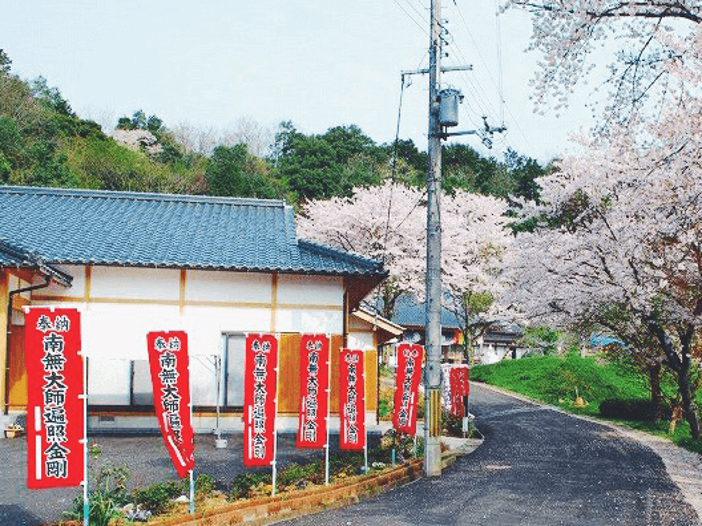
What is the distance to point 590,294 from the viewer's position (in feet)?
72.6

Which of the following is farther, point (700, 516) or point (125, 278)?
point (125, 278)

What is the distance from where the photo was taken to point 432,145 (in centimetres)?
1448

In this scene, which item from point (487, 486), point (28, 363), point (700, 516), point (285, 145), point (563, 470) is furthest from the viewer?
point (285, 145)

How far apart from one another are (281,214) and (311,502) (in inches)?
467

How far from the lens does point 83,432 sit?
7.62m

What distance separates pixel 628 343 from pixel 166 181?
91.1 ft

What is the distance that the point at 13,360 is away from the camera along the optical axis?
16.2 meters

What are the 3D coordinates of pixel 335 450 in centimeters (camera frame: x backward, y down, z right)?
(-1449, 349, -28)

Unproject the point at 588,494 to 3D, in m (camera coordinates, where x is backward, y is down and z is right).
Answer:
(-11.51, 3.42, 3.50)

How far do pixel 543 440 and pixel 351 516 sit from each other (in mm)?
12278

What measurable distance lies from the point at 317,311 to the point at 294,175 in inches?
1234

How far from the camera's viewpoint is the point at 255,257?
17153mm

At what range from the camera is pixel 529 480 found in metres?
13.0

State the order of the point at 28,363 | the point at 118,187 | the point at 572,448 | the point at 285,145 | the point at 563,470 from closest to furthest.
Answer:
1. the point at 28,363
2. the point at 563,470
3. the point at 572,448
4. the point at 118,187
5. the point at 285,145

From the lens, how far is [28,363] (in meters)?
7.53

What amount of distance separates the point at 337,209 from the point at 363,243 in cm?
281

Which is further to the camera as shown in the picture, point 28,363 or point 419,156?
point 419,156

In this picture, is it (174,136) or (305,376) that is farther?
(174,136)

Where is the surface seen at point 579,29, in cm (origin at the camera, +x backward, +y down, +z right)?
(-1026, -307, 300)

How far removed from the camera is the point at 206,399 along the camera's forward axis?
55.1 feet

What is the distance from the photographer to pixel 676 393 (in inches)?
1135

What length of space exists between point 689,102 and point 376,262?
7642 millimetres
